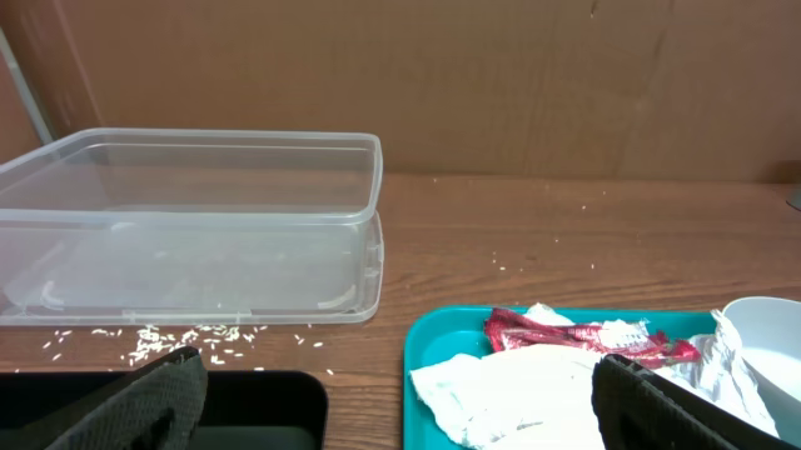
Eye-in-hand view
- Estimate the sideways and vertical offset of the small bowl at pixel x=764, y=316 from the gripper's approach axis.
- Move the gripper 10.9 inches right and 4.9 inches down.
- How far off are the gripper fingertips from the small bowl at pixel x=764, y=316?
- That's about 13.8 inches.
